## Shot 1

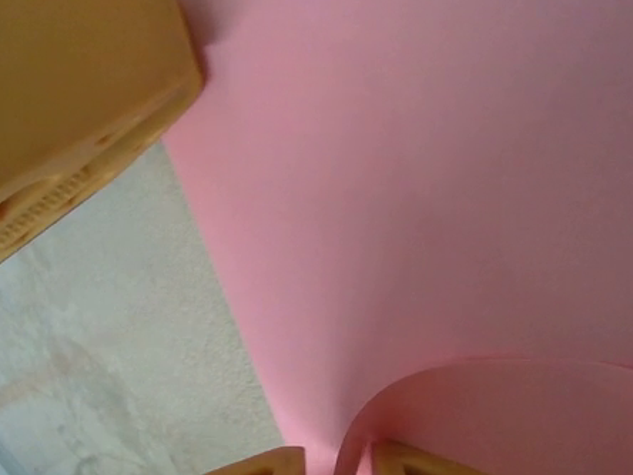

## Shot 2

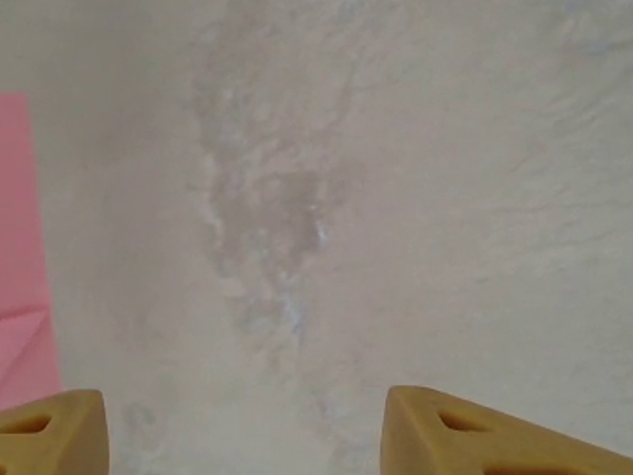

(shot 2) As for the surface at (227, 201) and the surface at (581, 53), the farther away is the surface at (227, 201).
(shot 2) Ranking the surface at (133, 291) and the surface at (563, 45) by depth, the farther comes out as the surface at (133, 291).
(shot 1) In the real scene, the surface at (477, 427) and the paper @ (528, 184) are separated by 3.5 cm, point to point.
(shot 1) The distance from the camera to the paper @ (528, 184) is 5.5 cm.
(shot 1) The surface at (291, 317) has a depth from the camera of 9.3 cm.
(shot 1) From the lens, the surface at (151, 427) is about 17.2 cm away.
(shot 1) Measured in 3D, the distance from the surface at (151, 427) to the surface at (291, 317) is 10.3 cm.
